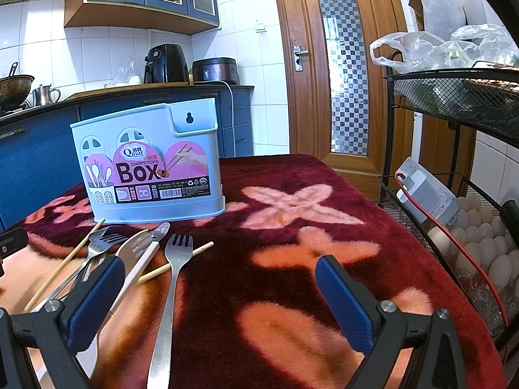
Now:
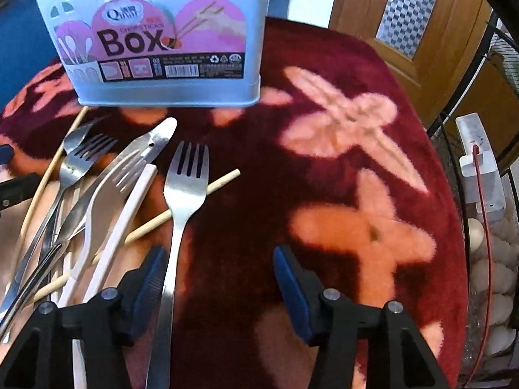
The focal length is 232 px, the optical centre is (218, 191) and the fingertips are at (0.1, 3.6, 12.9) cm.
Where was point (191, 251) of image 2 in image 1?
[185, 283]
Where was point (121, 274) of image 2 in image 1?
[133, 301]
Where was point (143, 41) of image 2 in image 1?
[145, 172]
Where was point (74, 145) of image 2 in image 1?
[97, 237]
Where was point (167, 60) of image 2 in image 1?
[161, 186]
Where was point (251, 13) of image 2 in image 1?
[208, 148]
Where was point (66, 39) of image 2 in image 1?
[93, 167]
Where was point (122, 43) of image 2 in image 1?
[132, 173]
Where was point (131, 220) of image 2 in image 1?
[141, 270]
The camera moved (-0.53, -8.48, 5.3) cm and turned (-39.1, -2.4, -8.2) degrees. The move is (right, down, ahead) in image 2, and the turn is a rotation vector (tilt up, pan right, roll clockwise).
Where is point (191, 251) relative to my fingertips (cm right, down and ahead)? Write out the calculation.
Match in image 1: (185, 283)
Lens distortion: small
Corrected for the turn = (185, 283) rotated by (39.1, 2.4, 8.2) degrees = (195, 114)
Disparity in y = 114 − 251 = -137 px
Pixels from centre = 114 − 191 = -77 px
Depth = (focal length × move down − pixels from centre × move ahead) ÷ disparity = (232 × (-8.48) − (-77) × 5.3) ÷ (-137) = (-1967.36 − (-408.1)) ÷ (-137) = -1559.26 ÷ (-137) = 11.4 cm
Right of the camera = (x − centre x) × depth ÷ focal length = (191 − 218) × 11.4 ÷ 232 = -1.3 cm
Down from the camera = (y − centre y) × depth ÷ focal length = (251 − 191) × 11.4 ÷ 232 = 2.9 cm
From the fingertips = (right, down, depth) − fingertips = (-1.3, 2.9, 11.4) − (0.1, 3.6, 12.9) = (-1.4, -0.7, -1.5) cm
Between the fingers? yes
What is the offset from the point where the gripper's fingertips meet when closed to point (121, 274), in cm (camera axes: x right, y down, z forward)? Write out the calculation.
Match in image 1: (133, 301)
Lens distortion: large, but it mostly cancels out here
Corrected for the turn = (133, 301) rotated by (39.1, 2.4, 8.2) degrees = (146, 123)
Disparity in y = 123 − 274 = -151 px
Pixels from centre = 123 − 191 = -68 px
Depth = (focal length × move down − pixels from centre × move ahead) ÷ disparity = (232 × (-8.48) − (-68) × 5.3) ÷ (-151) = (-1967.36 − (-360.4)) ÷ (-151) = -1606.96 ÷ (-151) = 10.6 cm
Right of the camera ≈ -5.0 cm
Down from the camera ≈ 4.3 cm
From the fingertips = (right, down, depth) − fingertips = (-5.0, 4.3, 10.6) − (0.1, 3.6, 12.9) = (-5.1, 0.7, -2.3) cm
Between the fingers? no
